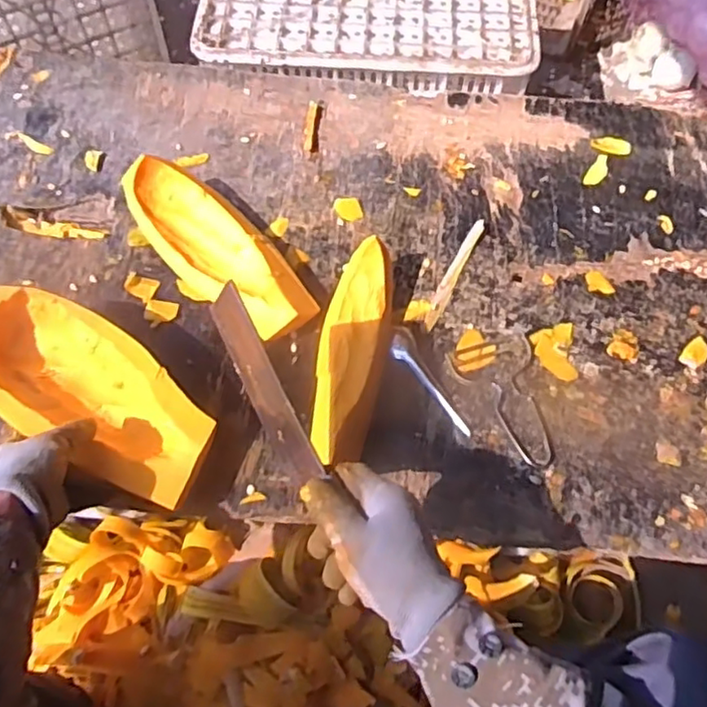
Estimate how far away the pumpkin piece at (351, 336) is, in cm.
66.2
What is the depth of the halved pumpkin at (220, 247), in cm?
71.4
